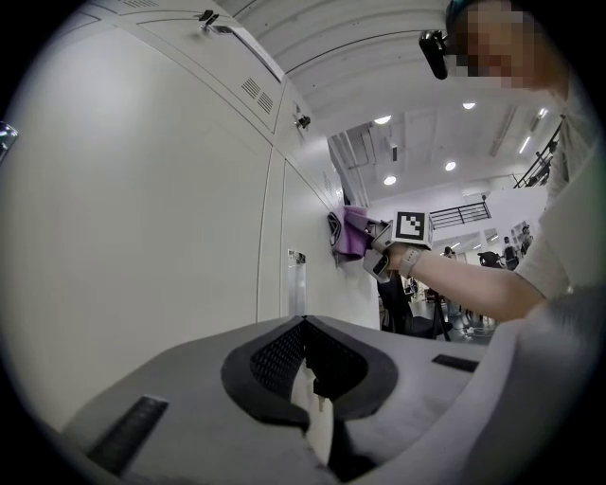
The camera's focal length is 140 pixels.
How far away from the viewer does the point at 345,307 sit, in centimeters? 34.1 centimeters.
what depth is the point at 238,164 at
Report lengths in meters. 0.128 meters.
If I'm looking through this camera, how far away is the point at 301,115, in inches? 14.0 inches.
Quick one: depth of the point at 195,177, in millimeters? 89 millimeters.
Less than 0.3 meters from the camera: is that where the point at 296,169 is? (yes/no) Yes.
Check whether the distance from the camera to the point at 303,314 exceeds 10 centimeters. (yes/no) Yes.
